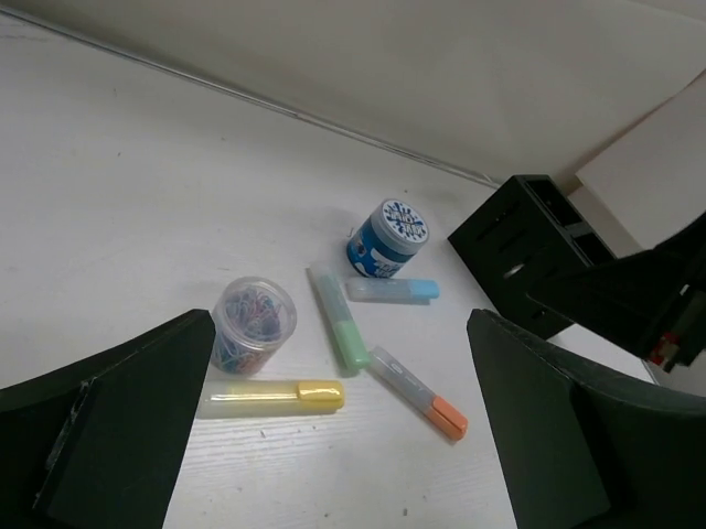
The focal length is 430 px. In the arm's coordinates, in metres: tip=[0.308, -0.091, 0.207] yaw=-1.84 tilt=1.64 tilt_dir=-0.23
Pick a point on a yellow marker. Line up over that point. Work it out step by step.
Yellow marker: at (226, 399)
Where the gripper would land: (191, 480)
Offset right in the picture ≈ 0.010 m
Offset up in the picture ≈ 0.057 m
Picture right, in the arm's axes = (cos(yaw), sin(yaw)) = (cos(-1.84), sin(-1.84)) = (-0.266, -0.964)
Picture up, in the arm's axes = (-sin(yaw), cos(yaw)) = (0.964, -0.266)
Move = offset right * picture right + offset up * picture up = 0.010 * (-0.266, -0.964) + 0.057 * (0.964, -0.266) = (0.052, -0.025) m
Goal = tip + move = (0.308, -0.091) + (0.052, -0.025) = (0.360, -0.116) m
Distance to move = sqrt(0.052^2 + (-0.025)^2) = 0.058 m
Lined up before moving (within 0.02 m)? 0.058 >= 0.02, so no
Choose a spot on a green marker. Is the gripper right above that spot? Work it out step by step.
Green marker: at (356, 358)
Where the gripper would land: (191, 480)
Offset right in the picture ≈ 0.112 m
Offset up in the picture ≈ 0.115 m
Picture right, in the arm's axes = (cos(yaw), sin(yaw)) = (cos(-1.84), sin(-1.84)) = (-0.266, -0.964)
Picture up, in the arm's axes = (-sin(yaw), cos(yaw)) = (0.964, -0.266)
Move = offset right * picture right + offset up * picture up = 0.112 * (-0.266, -0.964) + 0.115 * (0.964, -0.266) = (0.081, -0.139) m
Goal = tip + move = (0.308, -0.091) + (0.081, -0.139) = (0.389, -0.230) m
Distance to move = sqrt(0.081^2 + (-0.139)^2) = 0.161 m
Lined up (within 0.02 m)? 0.161 >= 0.02, so no
